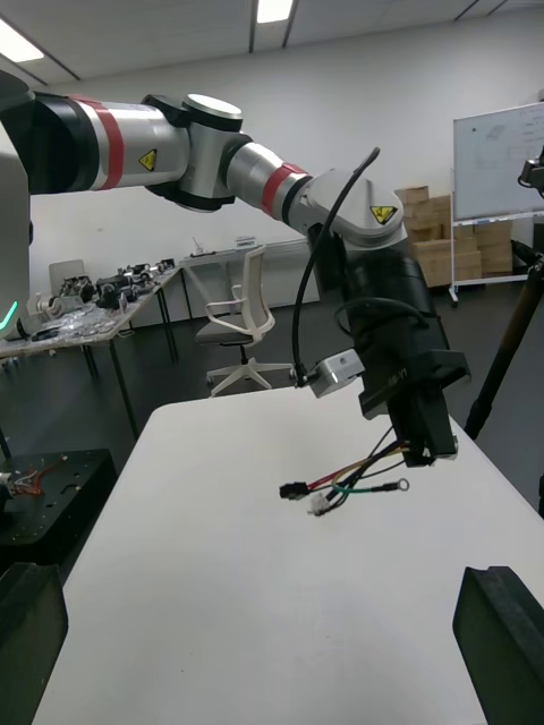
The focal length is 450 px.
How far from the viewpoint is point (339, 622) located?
1.788 feet

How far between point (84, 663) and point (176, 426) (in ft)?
2.077

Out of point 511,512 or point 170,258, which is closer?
point 511,512

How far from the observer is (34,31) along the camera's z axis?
11.510ft

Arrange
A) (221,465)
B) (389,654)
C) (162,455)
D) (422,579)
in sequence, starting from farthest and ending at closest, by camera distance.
(162,455) → (221,465) → (422,579) → (389,654)

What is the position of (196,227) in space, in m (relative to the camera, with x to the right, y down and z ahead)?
(-0.753, -1.491, 4.851)

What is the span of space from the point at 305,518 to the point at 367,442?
260mm

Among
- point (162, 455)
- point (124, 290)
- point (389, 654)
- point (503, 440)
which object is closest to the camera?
point (389, 654)

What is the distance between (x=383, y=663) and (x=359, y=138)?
16.396ft

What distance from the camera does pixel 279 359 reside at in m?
3.618

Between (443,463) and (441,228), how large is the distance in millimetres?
4429

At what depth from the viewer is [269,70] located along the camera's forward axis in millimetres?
4448

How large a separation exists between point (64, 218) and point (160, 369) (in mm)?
2328

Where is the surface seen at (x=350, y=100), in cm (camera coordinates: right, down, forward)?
(86.9, -269.7, 451.6)

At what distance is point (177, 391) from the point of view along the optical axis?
10.788 ft

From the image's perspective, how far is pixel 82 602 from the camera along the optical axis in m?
0.638

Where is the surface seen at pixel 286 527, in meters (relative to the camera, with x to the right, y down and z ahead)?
(0.033, 0.266, 0.723)

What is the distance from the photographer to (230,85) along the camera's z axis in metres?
4.496

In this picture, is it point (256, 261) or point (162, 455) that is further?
point (256, 261)

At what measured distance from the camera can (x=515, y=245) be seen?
466.8 centimetres

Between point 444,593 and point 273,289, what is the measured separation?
15.174 ft

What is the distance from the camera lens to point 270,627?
555 millimetres

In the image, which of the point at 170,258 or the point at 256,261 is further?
the point at 170,258
